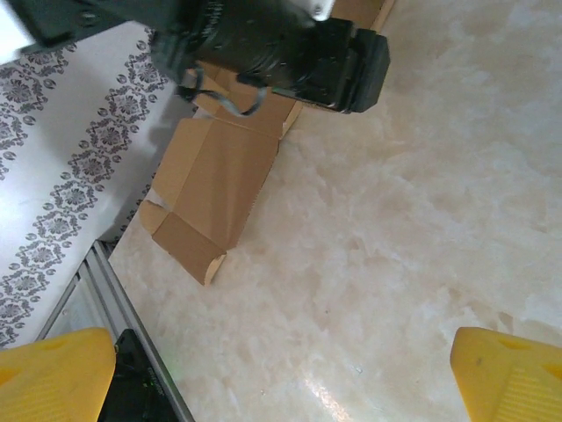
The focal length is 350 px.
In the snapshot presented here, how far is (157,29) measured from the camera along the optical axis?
0.16m

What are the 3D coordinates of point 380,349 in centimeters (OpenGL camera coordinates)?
(8.4, -11.3, -28.9)

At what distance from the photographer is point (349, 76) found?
257mm

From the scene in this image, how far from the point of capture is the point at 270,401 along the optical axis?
0.33m

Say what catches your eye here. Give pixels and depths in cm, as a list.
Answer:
- box [214,180]: 47.1 cm

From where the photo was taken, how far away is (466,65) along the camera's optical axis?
316 mm

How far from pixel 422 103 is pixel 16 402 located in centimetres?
35.5

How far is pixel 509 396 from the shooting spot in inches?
2.83

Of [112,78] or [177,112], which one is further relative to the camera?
[177,112]

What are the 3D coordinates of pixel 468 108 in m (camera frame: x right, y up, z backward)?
(0.166, 0.094, -0.303)

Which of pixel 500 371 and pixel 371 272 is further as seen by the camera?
pixel 371 272

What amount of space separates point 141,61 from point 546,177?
545mm

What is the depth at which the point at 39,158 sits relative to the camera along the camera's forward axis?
20.23 inches

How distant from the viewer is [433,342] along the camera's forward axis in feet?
0.88

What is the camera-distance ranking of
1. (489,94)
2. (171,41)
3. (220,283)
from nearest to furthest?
(171,41) < (489,94) < (220,283)

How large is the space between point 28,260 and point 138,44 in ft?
1.31

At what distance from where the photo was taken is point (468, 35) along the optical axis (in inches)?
12.72

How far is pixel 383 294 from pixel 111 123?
1.616 ft
